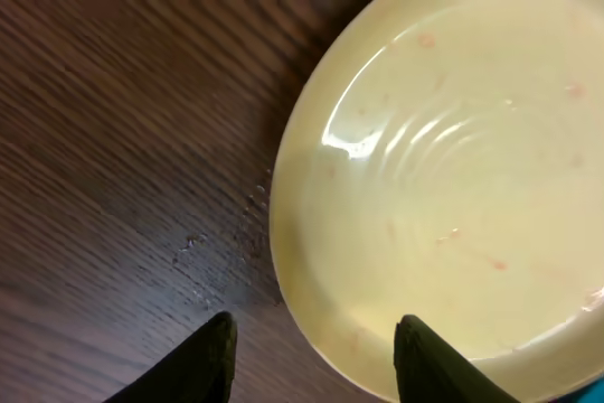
Only counting the approach direction, the plate at (473,203) is forward of the fingertip plane by 7.0 centimetres.
From the hand camera's perspective, the plate at (473,203) is offset from the gripper centerline by 0.3 centimetres up.
